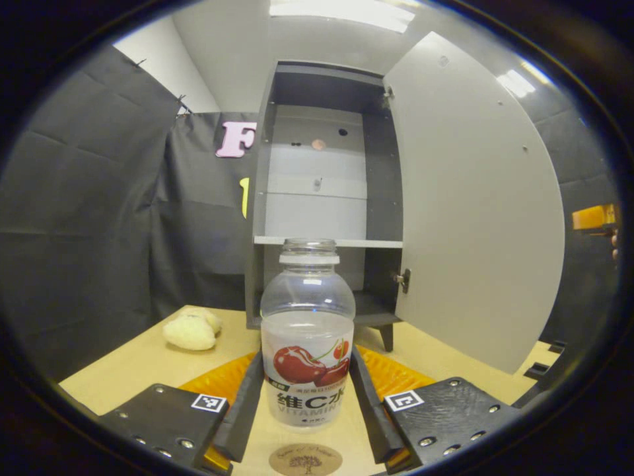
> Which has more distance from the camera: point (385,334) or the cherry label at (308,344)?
Looks like point (385,334).
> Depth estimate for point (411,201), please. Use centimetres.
It's 43.1 cm away.
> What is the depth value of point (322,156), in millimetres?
That's 696 mm.
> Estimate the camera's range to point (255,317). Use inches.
16.0 in.
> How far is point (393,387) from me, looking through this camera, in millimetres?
82 mm, roughly.
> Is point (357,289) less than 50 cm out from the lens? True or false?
False
